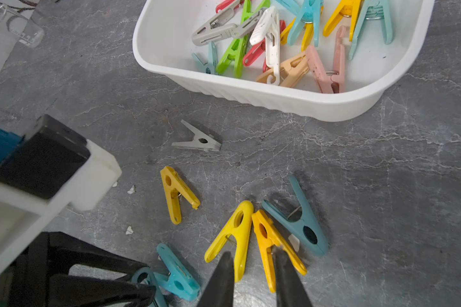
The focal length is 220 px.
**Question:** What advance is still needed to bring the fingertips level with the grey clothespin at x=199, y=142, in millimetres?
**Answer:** 136 mm

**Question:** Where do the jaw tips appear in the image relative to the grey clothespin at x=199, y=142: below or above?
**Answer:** below

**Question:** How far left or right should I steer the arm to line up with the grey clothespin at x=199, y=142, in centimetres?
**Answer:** left 5.3 cm

